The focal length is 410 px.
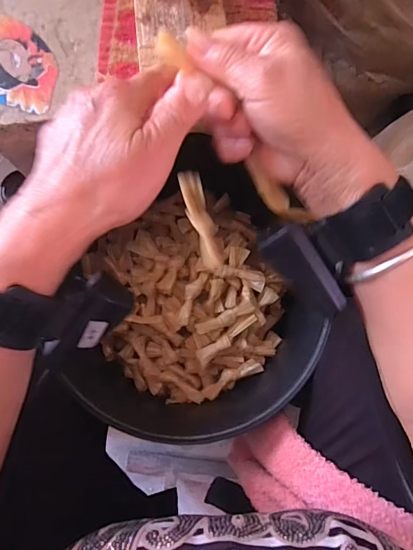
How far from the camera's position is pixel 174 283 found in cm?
50.2

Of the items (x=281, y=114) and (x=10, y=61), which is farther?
(x=10, y=61)

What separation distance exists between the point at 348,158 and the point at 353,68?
1.637ft

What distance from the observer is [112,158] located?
8.42 inches

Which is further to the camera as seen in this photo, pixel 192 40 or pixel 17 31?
pixel 17 31

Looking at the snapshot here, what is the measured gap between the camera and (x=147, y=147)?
217mm

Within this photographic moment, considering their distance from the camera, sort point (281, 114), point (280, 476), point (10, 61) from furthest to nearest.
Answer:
point (280, 476)
point (10, 61)
point (281, 114)

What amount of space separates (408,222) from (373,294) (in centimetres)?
5.1

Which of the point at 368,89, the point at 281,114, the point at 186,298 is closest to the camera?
the point at 281,114

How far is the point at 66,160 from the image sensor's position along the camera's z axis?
0.22 meters

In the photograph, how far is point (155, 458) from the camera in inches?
28.27

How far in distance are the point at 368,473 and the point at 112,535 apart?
0.20m

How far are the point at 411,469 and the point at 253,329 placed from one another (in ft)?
0.85

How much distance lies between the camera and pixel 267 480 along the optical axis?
39.3cm

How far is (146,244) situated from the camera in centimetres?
52.6

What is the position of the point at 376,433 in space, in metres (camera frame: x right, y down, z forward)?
(0.132, 0.124, 0.322)

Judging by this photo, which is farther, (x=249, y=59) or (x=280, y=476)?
(x=280, y=476)

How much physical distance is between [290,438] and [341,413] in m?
0.07

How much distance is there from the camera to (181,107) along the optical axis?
227 millimetres

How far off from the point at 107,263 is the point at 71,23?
0.28m

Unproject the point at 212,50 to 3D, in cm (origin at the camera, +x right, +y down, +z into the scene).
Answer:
(0.3, -12.7, 23.6)

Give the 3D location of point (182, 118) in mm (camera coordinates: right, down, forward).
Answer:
(-13, -86, 227)

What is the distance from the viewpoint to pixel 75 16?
0.34 metres
